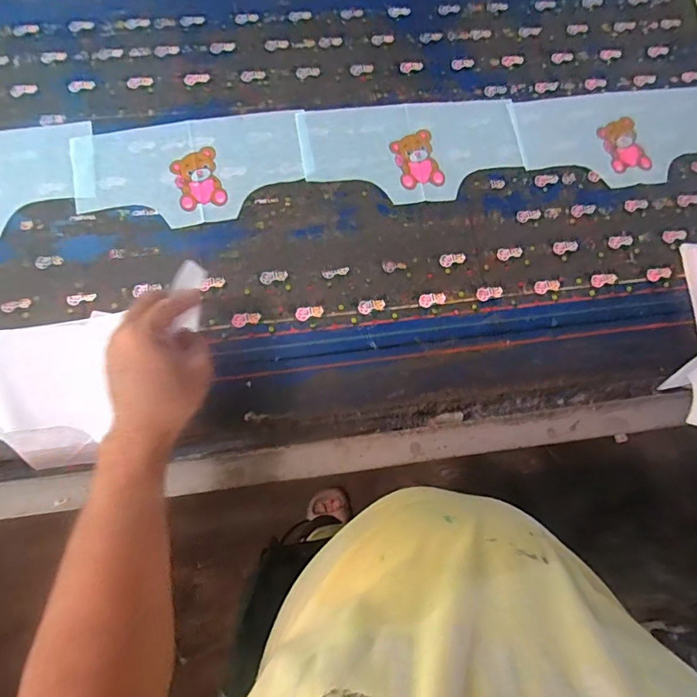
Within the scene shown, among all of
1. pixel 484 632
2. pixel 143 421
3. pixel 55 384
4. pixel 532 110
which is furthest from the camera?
pixel 532 110

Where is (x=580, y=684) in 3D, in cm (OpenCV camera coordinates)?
(12.7, 18.3, 25.0)

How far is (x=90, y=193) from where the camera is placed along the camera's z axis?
58.6cm

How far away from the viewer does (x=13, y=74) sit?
2.067ft

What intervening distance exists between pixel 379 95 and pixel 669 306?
18.91 inches

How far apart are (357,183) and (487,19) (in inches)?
14.09

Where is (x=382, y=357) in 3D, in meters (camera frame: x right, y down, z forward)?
(0.041, 0.011, 0.554)

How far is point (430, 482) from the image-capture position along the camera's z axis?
1.396 m

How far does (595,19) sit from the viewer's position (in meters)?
0.714

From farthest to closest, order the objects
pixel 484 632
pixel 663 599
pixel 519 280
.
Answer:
pixel 663 599
pixel 519 280
pixel 484 632

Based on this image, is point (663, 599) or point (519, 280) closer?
point (519, 280)

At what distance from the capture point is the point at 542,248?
59.8 cm

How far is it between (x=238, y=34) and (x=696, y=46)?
69.6 centimetres

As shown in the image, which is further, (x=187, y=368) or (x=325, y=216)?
(x=325, y=216)

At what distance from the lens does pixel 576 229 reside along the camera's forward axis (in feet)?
1.996

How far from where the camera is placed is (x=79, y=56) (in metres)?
0.642

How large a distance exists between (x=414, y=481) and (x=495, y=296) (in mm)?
942

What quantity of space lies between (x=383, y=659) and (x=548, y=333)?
0.438 metres

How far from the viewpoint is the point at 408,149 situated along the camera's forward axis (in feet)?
2.056

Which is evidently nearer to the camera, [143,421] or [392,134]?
[143,421]

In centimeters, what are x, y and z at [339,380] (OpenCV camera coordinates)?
(-1.1, 3.9, 55.5)

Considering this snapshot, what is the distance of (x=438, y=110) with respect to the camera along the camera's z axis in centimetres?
64.8

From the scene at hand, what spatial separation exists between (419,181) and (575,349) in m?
0.299
